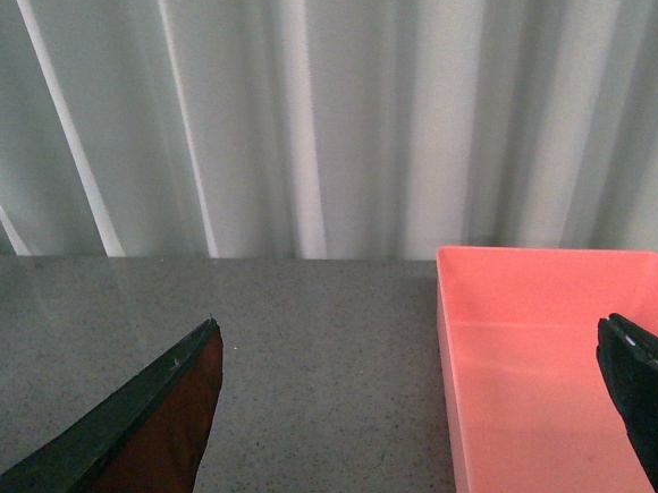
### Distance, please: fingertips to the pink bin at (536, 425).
Straight-line range from the fingertips to the pink bin at (536, 425): 0.387 metres.

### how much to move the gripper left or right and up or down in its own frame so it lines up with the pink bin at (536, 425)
To center the pink bin at (536, 425) on the tool axis, the gripper moves 0.152 metres right and 0.299 metres down.

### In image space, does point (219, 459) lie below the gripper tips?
Yes.

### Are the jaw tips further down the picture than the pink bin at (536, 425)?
No.

